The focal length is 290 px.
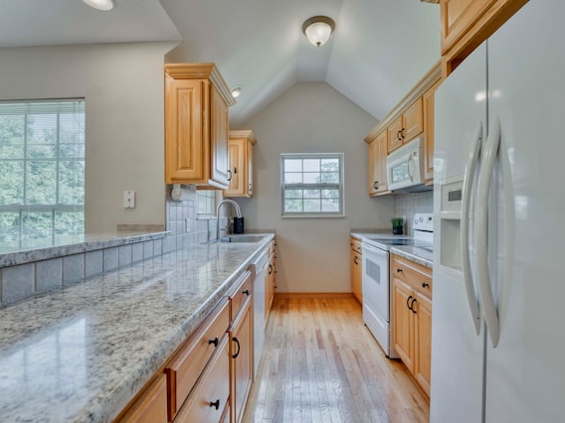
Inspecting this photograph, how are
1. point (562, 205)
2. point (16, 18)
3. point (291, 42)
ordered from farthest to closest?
point (291, 42) → point (16, 18) → point (562, 205)

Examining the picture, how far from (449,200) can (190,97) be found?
1.69 metres

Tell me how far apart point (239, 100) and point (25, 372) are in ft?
10.8

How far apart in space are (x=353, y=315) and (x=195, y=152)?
2.53m

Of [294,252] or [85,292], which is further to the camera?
[294,252]

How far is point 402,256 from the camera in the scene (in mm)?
2116

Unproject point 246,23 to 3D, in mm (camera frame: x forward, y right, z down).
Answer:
(2329, -290, -1496)

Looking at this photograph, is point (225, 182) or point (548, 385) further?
point (225, 182)

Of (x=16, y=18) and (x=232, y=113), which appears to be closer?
(x=16, y=18)

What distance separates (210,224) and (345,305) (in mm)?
1999

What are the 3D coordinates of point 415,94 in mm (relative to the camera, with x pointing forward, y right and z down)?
(2477, 1102, -971)

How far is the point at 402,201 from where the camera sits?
384 centimetres

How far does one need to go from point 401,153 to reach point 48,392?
9.55 ft

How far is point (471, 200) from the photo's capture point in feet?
3.27

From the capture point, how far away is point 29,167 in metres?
2.20

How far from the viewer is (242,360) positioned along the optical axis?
4.90ft

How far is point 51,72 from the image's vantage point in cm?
200

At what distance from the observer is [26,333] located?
622 mm

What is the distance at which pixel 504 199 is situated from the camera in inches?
33.0

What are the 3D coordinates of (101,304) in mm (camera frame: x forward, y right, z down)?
(828, -517, 266)

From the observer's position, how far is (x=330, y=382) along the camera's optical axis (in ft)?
6.58

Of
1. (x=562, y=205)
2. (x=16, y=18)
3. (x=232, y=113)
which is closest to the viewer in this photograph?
(x=562, y=205)

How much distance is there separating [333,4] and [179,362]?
2.91 metres
